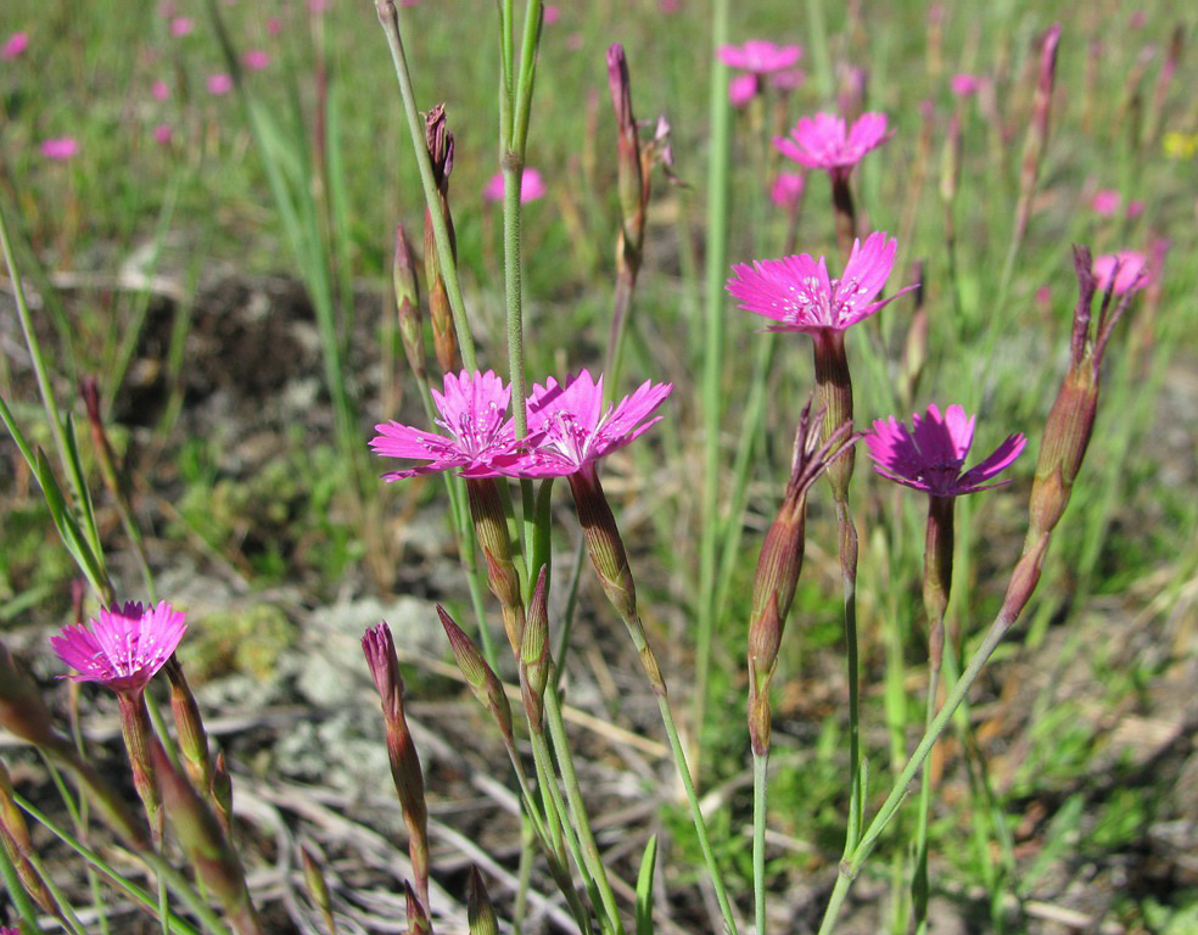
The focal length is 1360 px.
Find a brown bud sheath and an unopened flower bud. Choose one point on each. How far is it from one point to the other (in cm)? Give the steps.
Brown bud sheath: at (783, 566), depth ≈ 11.8 cm
Unopened flower bud: at (408, 303), depth ≈ 13.8 cm
Difference across the image ≈ 4.3 cm
Depth difference = 13.8 - 11.8 = 2.0 cm
Total distance = sqrt(difference across the image^2 + depth difference^2) = sqrt(4.3^2 + 2.0^2) = 4.7 cm
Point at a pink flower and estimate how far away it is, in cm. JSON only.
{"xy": [815, 289], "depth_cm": 12.9}
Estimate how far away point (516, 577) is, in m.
0.124
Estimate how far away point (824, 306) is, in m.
0.126
